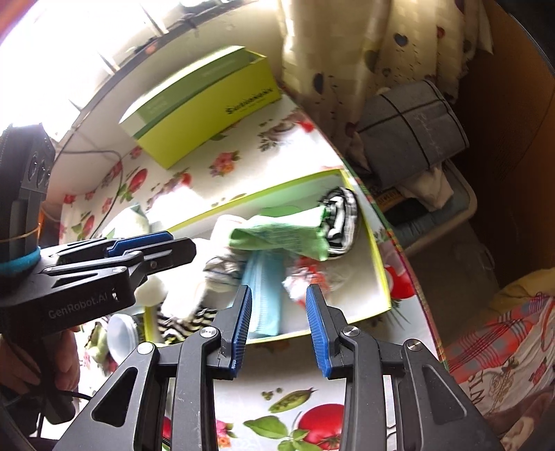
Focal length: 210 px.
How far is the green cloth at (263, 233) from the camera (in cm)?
19.6
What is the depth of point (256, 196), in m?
0.241
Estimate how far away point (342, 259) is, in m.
0.209
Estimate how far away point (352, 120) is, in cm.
35.9
